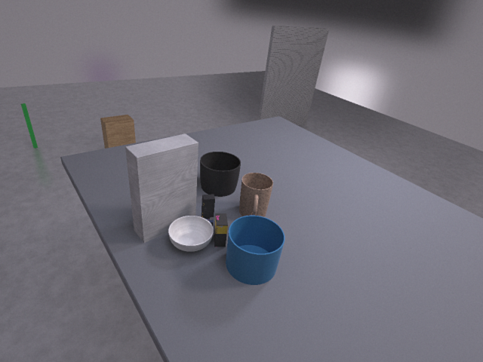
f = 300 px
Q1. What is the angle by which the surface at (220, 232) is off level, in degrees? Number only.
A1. 90

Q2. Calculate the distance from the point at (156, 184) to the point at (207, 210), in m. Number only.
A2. 0.144

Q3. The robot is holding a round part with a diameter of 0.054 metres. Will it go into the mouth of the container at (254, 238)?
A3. Yes.

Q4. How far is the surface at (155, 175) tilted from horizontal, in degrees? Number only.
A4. 90

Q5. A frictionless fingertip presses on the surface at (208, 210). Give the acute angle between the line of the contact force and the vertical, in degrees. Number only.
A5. 90

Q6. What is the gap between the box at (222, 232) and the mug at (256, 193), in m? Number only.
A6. 0.070

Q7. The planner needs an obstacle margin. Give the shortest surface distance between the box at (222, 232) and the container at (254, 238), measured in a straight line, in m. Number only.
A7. 0.016

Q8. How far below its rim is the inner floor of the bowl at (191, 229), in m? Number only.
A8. 0.035

